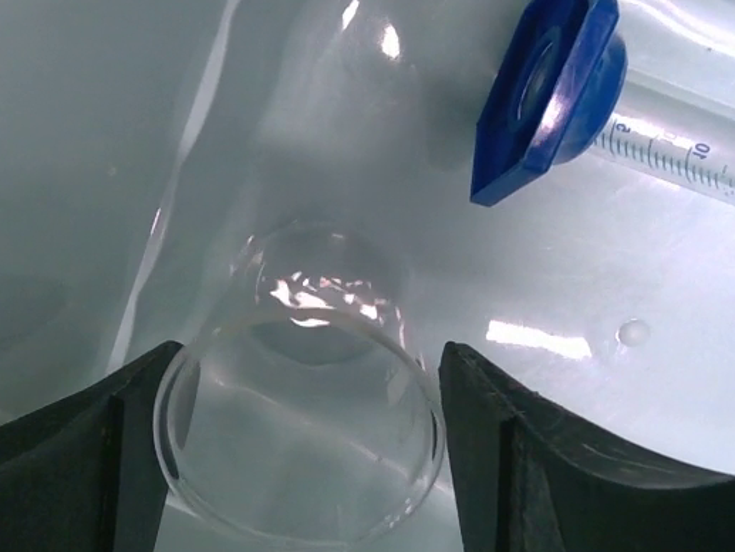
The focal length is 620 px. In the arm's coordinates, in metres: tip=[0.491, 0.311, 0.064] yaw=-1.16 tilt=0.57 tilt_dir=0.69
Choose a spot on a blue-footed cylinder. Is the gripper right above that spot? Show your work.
Blue-footed cylinder: pixel (548, 74)
Where the gripper would land: (328, 320)
Error right in the image ≈ 0.049 m
Error up in the image ≈ 0.064 m
Image right, in the arm's axes = (cos(yaw), sin(yaw)) = (cos(-1.16), sin(-1.16)) = (0.399, -0.917)
Image up, in the arm's axes = (-sin(yaw), cos(yaw)) = (0.917, 0.399)
Move = error right × image right + error up × image up = 0.049 × (0.399, -0.917) + 0.064 × (0.917, 0.399) = (0.078, -0.019) m
Target = tip + move = (0.491, 0.311) + (0.078, -0.019) = (0.569, 0.292) m
Length of the move = √(0.078² + (-0.019)²) = 0.080 m
Lined up (within 0.02 m)? 0.080 ≥ 0.02, so no
